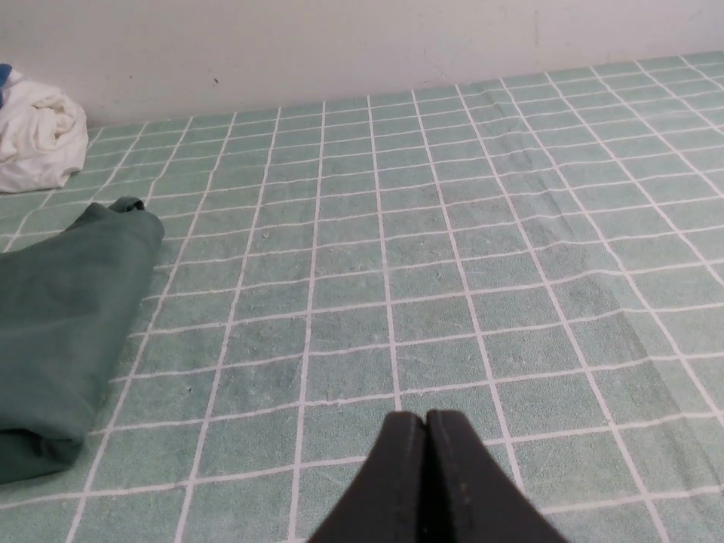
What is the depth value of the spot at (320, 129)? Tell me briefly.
About 69.5 cm.

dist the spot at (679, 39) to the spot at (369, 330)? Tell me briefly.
Somewhere around 55.8 cm.

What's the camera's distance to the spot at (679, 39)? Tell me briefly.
73.2 cm from the camera.

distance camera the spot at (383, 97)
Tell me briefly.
That's 75.7 cm.

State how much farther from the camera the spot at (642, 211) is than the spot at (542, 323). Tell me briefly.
Roughly 9.2 cm.

